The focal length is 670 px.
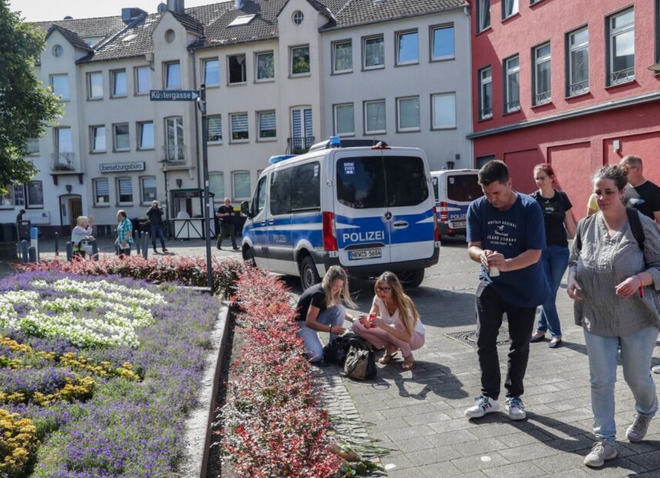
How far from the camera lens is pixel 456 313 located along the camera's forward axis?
10050 millimetres

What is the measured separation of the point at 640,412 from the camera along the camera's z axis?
4.46 metres

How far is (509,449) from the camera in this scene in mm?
4569

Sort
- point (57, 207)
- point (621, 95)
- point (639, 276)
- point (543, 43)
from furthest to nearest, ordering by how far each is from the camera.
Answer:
1. point (57, 207)
2. point (543, 43)
3. point (621, 95)
4. point (639, 276)

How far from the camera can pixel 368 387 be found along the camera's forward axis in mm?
6349

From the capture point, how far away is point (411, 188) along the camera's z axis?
1136 centimetres

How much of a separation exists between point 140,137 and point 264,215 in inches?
1213

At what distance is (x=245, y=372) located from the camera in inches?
208

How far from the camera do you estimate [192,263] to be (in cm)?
1178

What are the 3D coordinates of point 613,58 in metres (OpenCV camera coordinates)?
(8.62, -5.49, 20.28)

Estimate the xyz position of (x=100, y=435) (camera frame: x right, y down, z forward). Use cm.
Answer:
(-136, 116, 396)

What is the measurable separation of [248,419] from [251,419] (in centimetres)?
15

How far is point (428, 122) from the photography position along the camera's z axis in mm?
33061

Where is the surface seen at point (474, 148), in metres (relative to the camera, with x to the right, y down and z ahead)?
(6.55, -4.10, 30.31)

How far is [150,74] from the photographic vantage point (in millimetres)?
40959

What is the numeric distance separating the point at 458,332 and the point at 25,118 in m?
23.6

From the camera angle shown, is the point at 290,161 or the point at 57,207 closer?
the point at 290,161

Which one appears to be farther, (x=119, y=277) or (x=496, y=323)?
(x=119, y=277)

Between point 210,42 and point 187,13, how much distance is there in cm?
753

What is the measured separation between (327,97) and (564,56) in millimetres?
15543

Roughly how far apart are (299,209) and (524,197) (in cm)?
717

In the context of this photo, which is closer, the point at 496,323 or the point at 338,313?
the point at 496,323

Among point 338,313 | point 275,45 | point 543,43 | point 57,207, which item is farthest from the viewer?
point 57,207
